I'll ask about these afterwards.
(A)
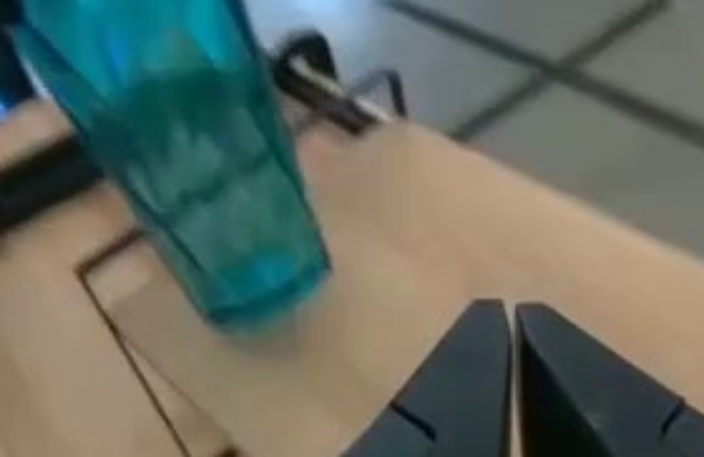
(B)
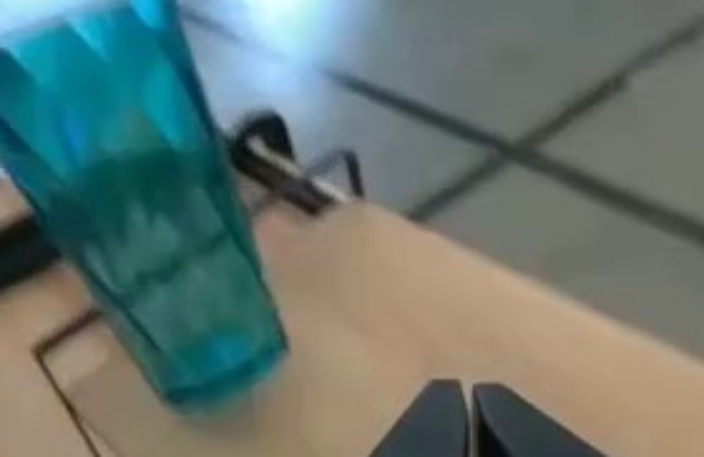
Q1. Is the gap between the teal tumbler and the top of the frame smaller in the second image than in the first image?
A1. no

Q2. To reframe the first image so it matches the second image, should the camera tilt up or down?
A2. up

